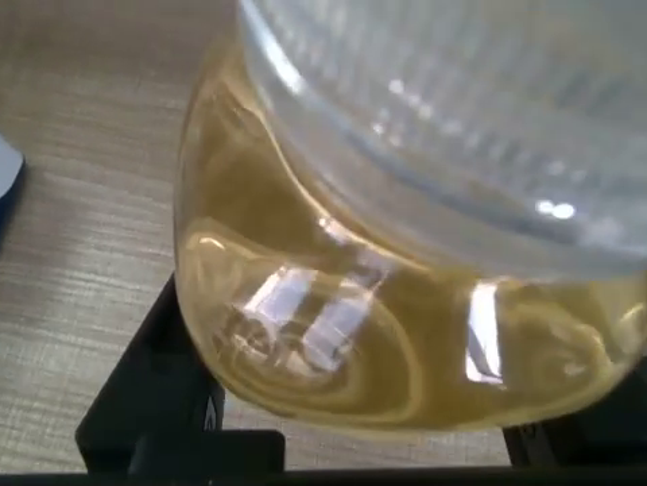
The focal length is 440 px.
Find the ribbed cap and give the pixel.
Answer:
(484,110)

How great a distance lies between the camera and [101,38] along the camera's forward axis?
0.216 meters

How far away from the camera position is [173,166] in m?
0.192

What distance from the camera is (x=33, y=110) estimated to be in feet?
0.645

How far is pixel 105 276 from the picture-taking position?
170 millimetres

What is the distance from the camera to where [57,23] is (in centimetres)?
21.7

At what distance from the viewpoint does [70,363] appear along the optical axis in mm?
156

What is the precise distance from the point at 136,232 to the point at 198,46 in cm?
10.5

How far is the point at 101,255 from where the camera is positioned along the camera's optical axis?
0.173m

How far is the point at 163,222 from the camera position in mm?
181

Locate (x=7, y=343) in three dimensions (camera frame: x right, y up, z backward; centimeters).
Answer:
(-11.7, -3.7, -15.7)

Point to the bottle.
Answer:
[417, 297]

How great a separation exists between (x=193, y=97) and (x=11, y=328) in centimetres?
12.0

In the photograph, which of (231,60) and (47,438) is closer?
(47,438)

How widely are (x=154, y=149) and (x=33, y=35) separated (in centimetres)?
9.4

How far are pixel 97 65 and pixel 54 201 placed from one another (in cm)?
7.5

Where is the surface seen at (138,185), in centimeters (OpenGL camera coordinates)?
(-8.0, 2.5, -18.7)

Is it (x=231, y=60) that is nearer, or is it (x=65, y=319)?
(x=65, y=319)
